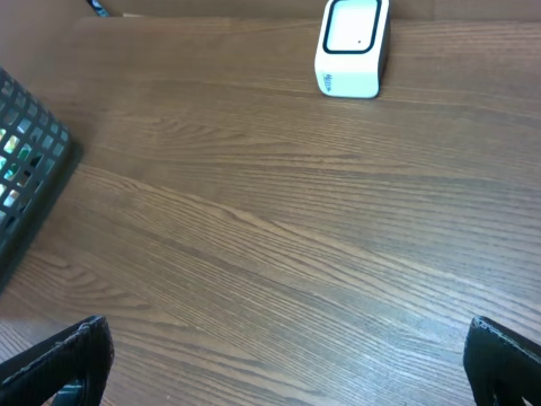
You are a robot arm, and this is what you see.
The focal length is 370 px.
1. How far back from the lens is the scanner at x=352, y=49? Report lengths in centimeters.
Around 48.6 centimeters.
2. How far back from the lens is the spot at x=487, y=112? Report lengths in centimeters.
Around 44.7 centimeters.
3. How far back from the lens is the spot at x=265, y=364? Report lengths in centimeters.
Around 41.5 centimeters.
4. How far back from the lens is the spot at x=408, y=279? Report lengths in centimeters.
Around 39.7 centimeters.
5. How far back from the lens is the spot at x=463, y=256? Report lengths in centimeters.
Around 38.6 centimeters.
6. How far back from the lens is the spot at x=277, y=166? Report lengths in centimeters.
Around 52.8 centimeters.
